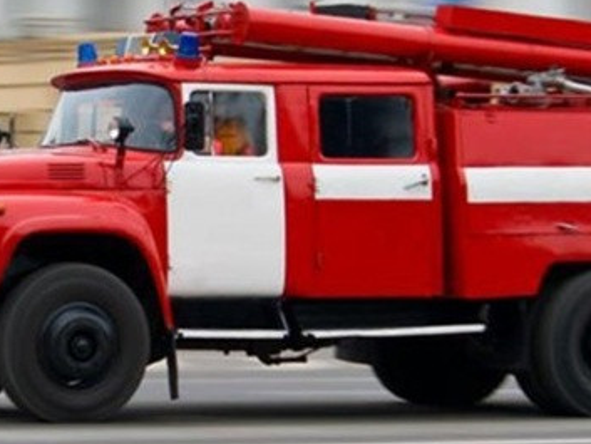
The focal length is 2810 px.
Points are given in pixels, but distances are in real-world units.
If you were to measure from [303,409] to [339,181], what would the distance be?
83.3 inches

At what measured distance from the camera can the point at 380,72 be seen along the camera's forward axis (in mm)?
18082

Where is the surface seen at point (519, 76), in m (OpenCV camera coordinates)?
(1.49, -0.97, 18.78)

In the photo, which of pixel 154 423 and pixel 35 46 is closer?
pixel 154 423

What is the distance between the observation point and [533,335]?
18.3 m

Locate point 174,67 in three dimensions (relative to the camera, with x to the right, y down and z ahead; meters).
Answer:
(-0.75, -0.96, 17.54)

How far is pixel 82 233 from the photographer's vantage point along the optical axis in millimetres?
16750

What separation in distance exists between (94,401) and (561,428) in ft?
9.67

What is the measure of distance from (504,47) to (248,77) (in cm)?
195

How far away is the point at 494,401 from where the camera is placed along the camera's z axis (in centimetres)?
2054

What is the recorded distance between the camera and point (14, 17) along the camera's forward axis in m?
50.6

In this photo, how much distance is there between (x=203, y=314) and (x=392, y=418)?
5.57 feet

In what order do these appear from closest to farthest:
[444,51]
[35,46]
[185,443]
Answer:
[185,443], [444,51], [35,46]

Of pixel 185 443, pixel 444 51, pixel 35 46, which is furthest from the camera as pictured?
pixel 35 46

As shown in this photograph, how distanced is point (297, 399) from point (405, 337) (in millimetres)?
2172

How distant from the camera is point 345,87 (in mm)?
17935

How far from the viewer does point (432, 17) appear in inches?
739

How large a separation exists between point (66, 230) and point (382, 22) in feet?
9.70

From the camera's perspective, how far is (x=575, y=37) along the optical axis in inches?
749

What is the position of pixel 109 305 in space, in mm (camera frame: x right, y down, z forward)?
(-1110, 500, 16775)

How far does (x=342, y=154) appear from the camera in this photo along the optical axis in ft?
58.5

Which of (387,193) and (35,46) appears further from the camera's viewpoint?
(35,46)

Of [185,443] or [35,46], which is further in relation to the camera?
[35,46]
